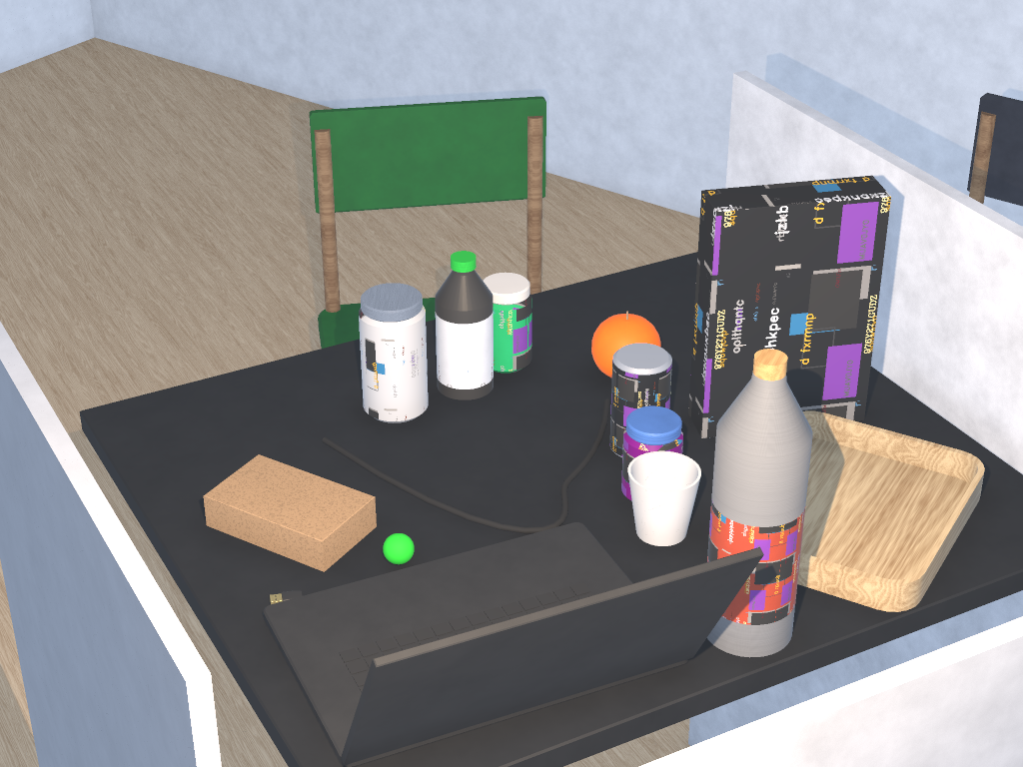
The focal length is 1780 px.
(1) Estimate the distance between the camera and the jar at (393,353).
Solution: Its depth is about 6.6 feet.
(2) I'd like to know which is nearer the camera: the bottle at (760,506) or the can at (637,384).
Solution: Closer: the bottle
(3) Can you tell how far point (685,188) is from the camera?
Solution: Approximately 15.3 feet.
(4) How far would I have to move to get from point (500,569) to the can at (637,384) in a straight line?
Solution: I'd say 0.9 feet.
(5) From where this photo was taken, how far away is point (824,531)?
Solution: I'd estimate 6.2 feet.
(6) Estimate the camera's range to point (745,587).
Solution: Its depth is about 5.5 feet.
